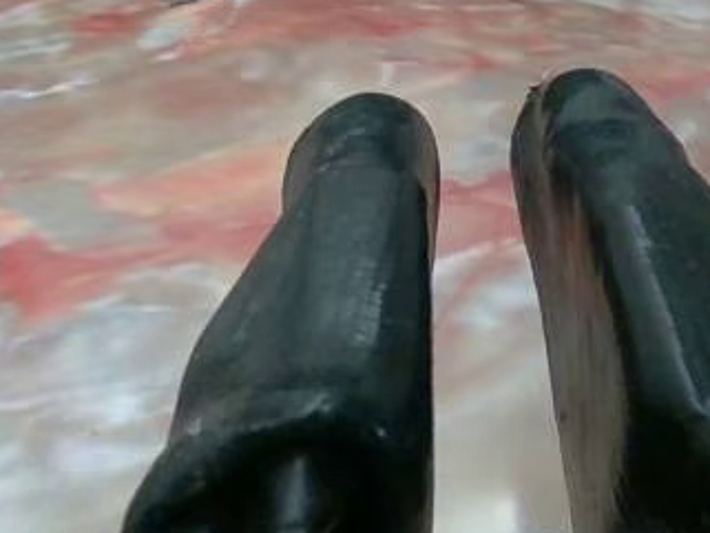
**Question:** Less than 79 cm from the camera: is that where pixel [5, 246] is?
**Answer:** Yes

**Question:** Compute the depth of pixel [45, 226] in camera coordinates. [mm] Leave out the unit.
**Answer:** 389

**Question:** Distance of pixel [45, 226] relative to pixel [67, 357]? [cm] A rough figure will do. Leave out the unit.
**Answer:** 9

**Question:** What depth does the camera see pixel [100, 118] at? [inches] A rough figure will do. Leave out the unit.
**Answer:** 19

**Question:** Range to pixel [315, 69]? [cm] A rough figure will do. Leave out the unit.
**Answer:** 51

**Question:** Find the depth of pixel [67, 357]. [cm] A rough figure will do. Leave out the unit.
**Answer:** 31

